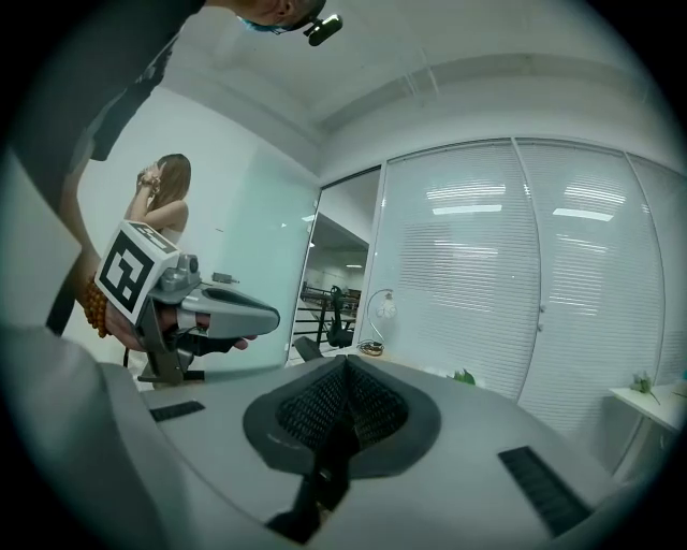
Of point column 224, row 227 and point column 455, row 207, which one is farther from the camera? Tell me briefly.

Looks like point column 224, row 227.

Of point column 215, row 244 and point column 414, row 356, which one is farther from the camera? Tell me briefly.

Looks like point column 215, row 244.

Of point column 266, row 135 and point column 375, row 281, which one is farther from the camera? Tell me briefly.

Looks like point column 266, row 135.

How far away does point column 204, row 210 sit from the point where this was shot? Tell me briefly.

Looks like 1036mm.

